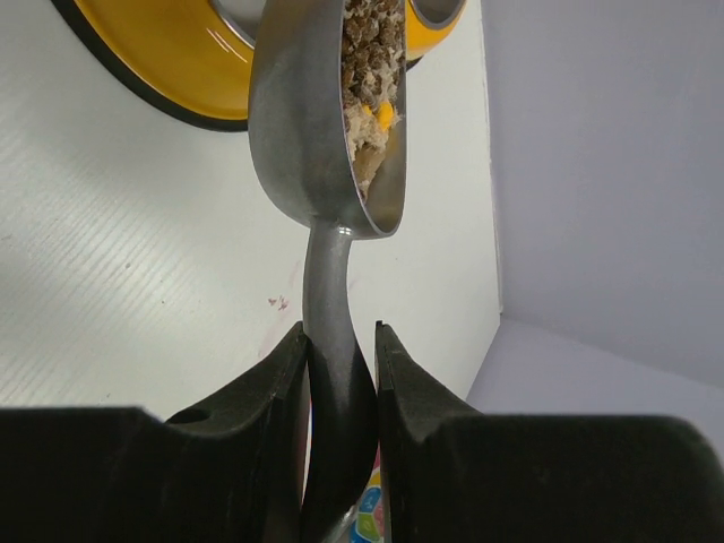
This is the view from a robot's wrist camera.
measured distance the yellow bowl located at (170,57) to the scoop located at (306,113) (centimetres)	13.9
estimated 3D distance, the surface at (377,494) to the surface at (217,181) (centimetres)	42.0
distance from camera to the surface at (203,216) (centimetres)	27.7
